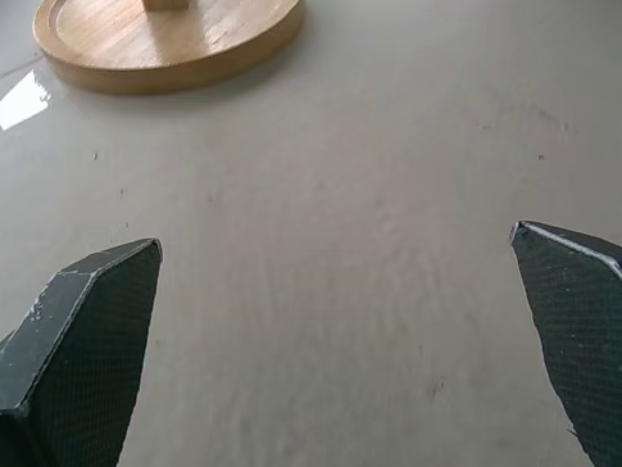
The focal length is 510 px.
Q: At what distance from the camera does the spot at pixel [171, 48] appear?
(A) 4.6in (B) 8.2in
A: B
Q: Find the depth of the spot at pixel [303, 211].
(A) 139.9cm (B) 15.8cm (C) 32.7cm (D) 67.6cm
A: B
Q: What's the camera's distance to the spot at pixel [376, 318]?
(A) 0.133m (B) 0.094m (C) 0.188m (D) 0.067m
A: A
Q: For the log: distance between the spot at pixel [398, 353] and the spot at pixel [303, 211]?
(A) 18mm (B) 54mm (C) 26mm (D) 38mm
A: B
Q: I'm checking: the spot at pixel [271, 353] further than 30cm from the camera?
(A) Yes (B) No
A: B
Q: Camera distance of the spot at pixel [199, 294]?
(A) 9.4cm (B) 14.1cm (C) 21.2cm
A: B
